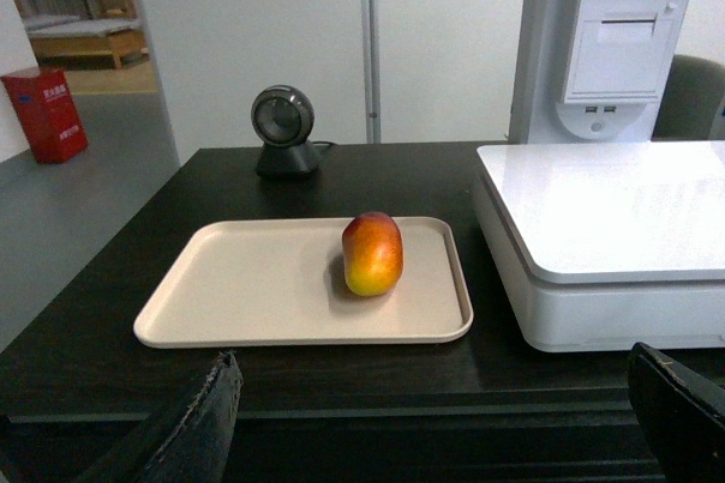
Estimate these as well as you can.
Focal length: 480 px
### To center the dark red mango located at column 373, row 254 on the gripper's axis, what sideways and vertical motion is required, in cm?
Go 2.2 cm left and 16.0 cm down.

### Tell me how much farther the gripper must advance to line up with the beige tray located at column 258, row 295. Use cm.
31.6 cm in the pointing direction.

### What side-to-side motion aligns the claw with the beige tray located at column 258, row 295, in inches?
About 5.4 in left.

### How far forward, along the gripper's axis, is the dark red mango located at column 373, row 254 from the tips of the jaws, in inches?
12.2 in along the approach axis.

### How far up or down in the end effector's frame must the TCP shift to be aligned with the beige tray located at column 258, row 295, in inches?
Move the gripper 8.3 in down.

